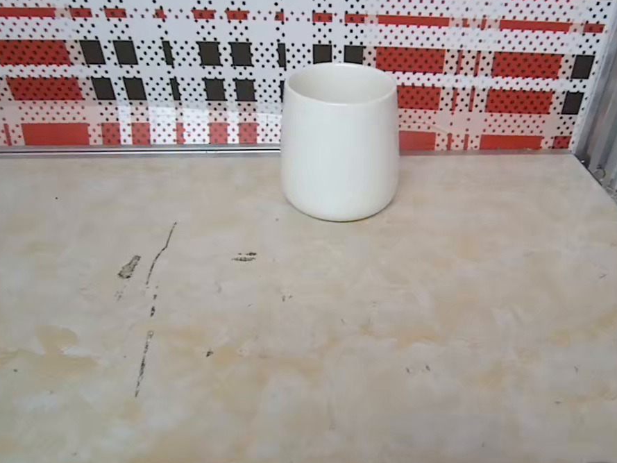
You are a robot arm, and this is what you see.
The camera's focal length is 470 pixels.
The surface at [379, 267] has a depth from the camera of 32.3 cm.
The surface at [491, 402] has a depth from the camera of 23.6 cm.
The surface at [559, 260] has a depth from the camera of 32.3 cm.
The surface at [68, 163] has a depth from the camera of 44.3 cm.
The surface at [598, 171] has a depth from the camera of 46.9 cm.
